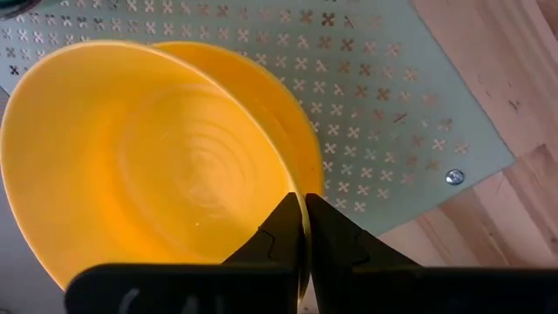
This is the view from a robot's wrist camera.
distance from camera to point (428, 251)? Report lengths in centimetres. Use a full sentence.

Relative to the camera, point (428, 251) sits at a depth of 33.4 centimetres.

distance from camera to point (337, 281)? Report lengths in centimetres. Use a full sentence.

Relative to the camera, point (337, 281) sits at a depth of 6.7 centimetres.

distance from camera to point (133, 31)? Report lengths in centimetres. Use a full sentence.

Relative to the camera, point (133, 31) sits at a depth of 16.3 centimetres.

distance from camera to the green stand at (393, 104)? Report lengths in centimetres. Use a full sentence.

Relative to the camera, the green stand at (393, 104) sits at a depth of 14.9 centimetres.

